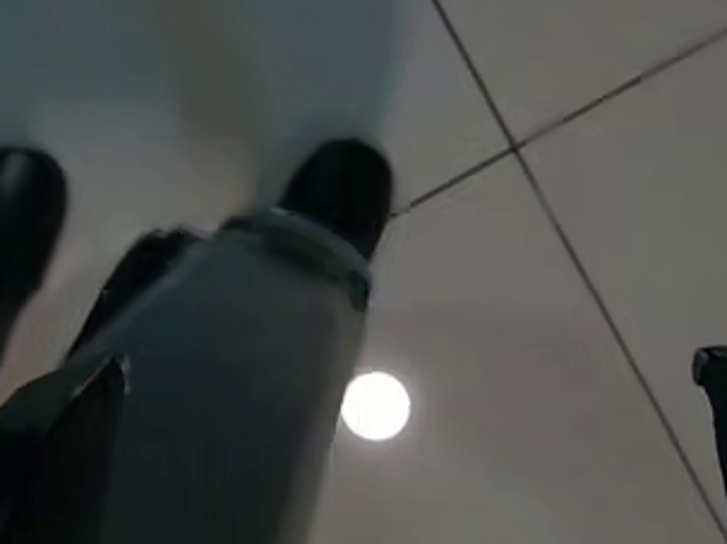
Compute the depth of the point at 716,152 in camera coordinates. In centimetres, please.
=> Maybe 64.7 centimetres.
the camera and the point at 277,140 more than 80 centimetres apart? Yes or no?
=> No
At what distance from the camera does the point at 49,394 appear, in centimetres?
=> I'd say 9.5 centimetres.
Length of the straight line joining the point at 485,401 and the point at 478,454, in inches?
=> It's about 1.5 inches.
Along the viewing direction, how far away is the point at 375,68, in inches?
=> 25.3 inches from the camera.
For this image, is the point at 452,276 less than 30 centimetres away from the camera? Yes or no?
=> No
